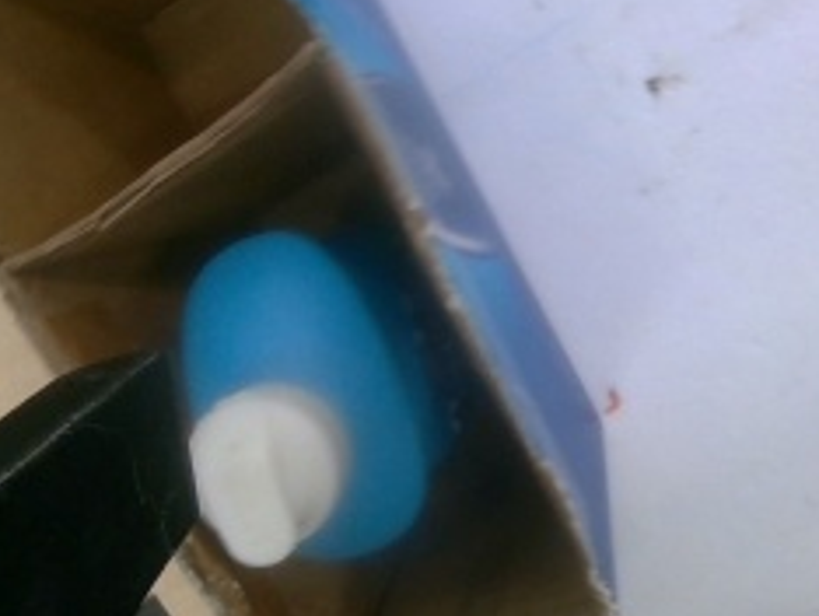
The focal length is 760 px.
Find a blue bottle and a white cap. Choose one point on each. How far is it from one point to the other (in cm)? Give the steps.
Blue bottle: pixel (320, 439), depth ≈ 15.5 cm
White cap: pixel (267, 442), depth ≈ 14.6 cm
Offset across the image ≈ 0.8 cm
Depth offset = 15.5 − 14.6 = 0.9 cm
Total distance = √(offset across the image² + depth offset²) = √(0.8² + 0.9²) = 1.2 cm
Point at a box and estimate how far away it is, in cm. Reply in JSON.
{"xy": [134, 117], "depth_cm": 28.6}
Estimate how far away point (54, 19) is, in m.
0.265
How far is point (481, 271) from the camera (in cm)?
21.5
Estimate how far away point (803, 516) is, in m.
0.345
